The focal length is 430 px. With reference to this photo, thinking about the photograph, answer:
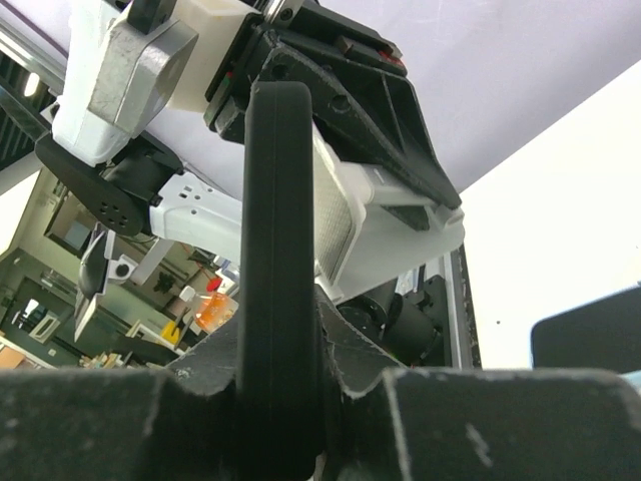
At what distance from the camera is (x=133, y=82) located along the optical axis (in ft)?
0.523

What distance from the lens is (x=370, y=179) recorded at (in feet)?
0.664

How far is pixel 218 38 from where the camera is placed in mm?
189

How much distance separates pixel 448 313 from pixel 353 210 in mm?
362

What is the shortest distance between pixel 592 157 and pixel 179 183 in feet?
1.437

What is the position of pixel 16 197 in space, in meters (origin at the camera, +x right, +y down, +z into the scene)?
(-3.116, -0.437, 4.215)

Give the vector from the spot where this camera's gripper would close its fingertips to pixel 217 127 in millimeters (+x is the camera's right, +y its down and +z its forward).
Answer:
(-39, -73, 61)

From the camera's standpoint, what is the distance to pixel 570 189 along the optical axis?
1.559 ft

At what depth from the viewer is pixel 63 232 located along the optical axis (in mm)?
4624

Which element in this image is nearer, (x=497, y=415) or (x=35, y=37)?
(x=497, y=415)

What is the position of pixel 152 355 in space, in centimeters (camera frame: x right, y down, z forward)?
(-111.3, 76.1, 279.4)

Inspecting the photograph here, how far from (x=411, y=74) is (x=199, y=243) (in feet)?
1.297

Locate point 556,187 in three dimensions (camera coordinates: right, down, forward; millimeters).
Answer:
(260, -58, 494)

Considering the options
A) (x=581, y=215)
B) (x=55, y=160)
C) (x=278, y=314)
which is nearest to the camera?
(x=278, y=314)

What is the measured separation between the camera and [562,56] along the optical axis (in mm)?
583

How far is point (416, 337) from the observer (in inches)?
18.08

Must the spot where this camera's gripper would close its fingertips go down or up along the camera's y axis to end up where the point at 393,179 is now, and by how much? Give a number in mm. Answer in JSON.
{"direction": "up", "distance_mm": 47}

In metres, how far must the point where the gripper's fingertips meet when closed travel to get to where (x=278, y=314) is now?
0.075

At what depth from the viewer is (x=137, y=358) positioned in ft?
8.969

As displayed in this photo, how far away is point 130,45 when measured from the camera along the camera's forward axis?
0.497 ft

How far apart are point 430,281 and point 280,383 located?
51.1 cm

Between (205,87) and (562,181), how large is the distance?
0.428m

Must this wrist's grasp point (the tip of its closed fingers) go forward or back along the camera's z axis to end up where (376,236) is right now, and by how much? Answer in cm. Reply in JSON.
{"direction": "forward", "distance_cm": 7.3}

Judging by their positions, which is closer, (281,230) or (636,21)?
(281,230)

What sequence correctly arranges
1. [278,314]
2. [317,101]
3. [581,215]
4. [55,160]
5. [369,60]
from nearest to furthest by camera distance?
[278,314], [317,101], [369,60], [55,160], [581,215]

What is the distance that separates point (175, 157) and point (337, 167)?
0.323m

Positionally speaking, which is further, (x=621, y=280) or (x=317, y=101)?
(x=621, y=280)
